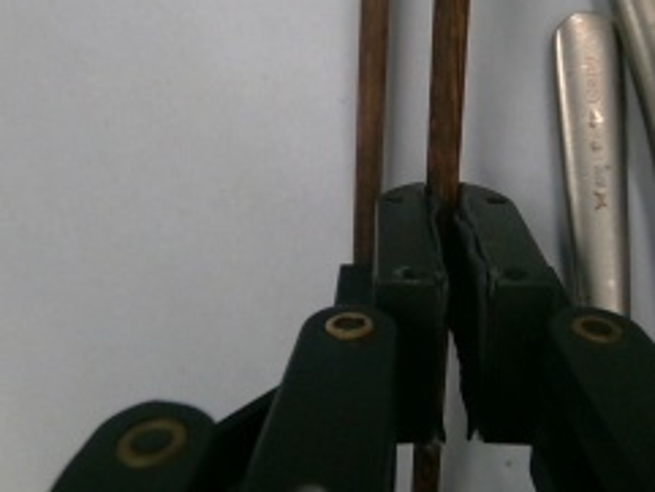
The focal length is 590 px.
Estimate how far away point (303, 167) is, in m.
0.116
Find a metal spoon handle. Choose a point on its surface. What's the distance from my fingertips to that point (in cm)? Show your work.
Where the fingertips would meet: at (426, 222), depth ≈ 11.2 cm
Metal spoon handle: at (591, 88), depth ≈ 11.1 cm
Ahead = object depth - fingertip depth = 11.1 - 11.2 = -0.1 cm
Right of the fingertips ≈ 3.1 cm
Down from the fingertips ≈ -2.5 cm
Straight-line distance = sqrt(ahead^2 + right^2 + down^2) = sqrt((-0.1)^2 + 3.1^2 + (-2.5)^2) = 4.0 cm
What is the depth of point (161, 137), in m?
0.117
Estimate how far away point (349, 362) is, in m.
0.063
